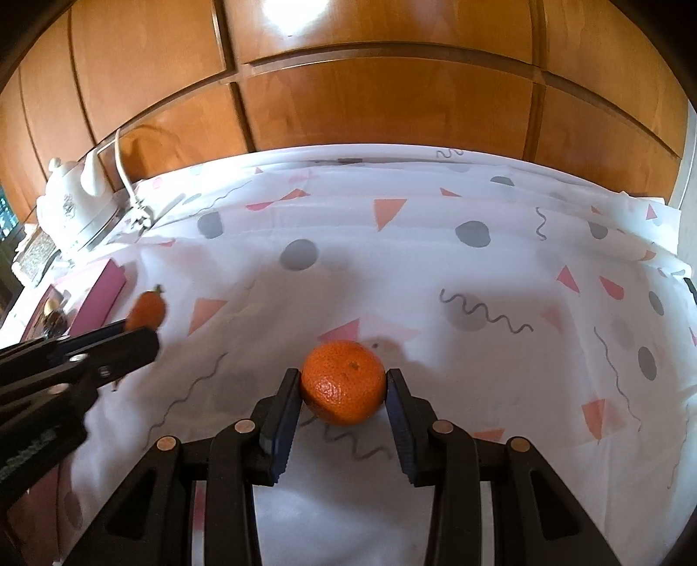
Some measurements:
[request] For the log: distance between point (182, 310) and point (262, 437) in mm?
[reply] Around 146 millimetres
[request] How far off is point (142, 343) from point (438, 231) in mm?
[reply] Around 209 millimetres
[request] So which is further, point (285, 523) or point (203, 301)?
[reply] Point (203, 301)
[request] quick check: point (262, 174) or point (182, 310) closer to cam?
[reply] Point (182, 310)
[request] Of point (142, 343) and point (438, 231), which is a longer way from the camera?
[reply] Point (438, 231)
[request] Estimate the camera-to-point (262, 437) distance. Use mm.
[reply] Around 73 millimetres
